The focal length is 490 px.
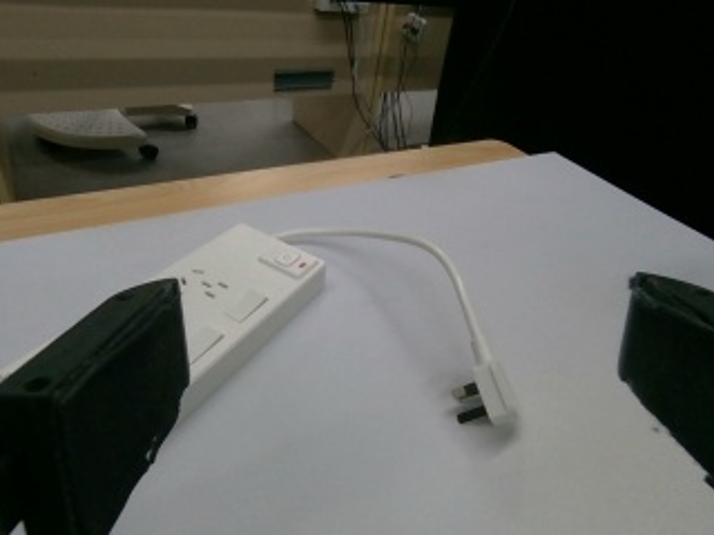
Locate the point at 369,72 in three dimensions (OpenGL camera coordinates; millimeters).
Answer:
(42, 663, -1642)

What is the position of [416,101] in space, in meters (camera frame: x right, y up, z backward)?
(0.222, 0.625, -1.820)

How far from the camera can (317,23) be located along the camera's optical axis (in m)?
1.454

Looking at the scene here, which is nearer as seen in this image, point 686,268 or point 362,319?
point 362,319

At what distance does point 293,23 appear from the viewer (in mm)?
1414

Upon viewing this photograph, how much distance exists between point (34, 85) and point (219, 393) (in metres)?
1.246

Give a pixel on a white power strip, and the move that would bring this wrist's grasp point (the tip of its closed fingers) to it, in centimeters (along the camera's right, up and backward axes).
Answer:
[215, 315], offset (-10.0, -2.3, -19.7)

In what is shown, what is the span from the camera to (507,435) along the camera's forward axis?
300 mm

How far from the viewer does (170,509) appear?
0.777 feet

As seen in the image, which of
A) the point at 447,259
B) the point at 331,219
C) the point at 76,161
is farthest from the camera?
the point at 76,161

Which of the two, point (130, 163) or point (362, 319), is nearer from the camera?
point (362, 319)

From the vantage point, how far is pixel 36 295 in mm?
334

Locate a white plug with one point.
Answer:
(483, 397)

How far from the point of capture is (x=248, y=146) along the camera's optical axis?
1911mm

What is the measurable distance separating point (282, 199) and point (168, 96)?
1.071 meters

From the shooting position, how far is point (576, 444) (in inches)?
11.91

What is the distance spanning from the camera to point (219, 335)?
0.297 m

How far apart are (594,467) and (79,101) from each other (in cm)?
140.7

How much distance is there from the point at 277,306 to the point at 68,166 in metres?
1.606
